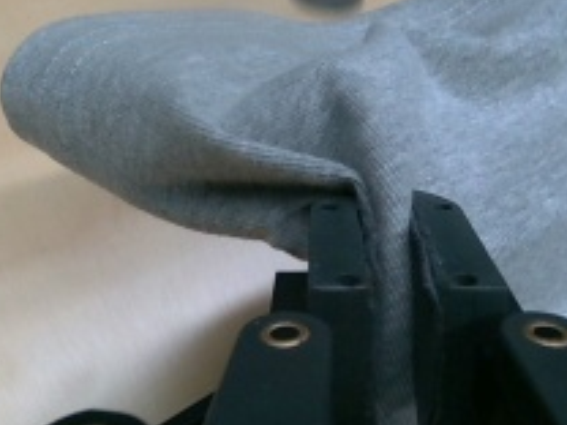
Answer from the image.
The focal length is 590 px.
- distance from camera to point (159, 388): 224 mm.
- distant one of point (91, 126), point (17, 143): Point (17, 143).
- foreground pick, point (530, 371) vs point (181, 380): Point (530, 371).
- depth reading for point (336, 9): 351 mm.
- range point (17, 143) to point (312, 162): 212 mm.
